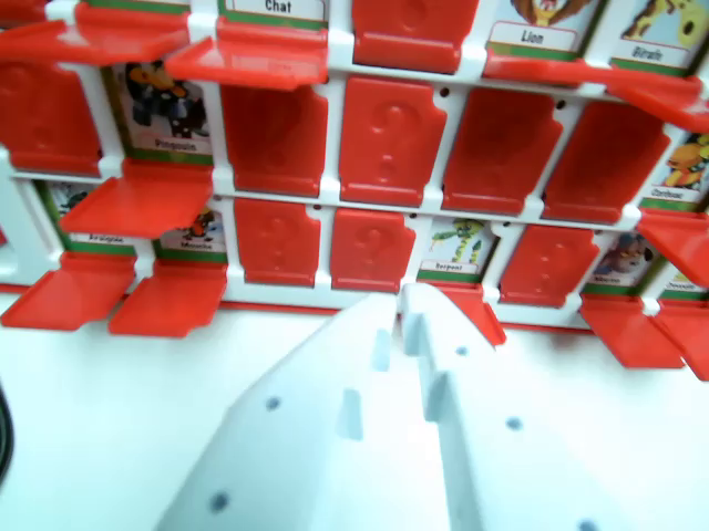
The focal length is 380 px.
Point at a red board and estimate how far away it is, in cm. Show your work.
Pixel: (392, 129)
Endpoints: (386, 203), (398, 81)
Apparent size = sqrt((398 - 386)**2 + (203 - 81)**2) = 123 px
Real size ~ 3.4 cm
Distance from the camera = focal length * real size / apparent size = 380 * 3.4 / 123 = 10.5 cm
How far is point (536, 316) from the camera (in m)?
0.150
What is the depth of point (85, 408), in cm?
14.6
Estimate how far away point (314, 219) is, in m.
0.124
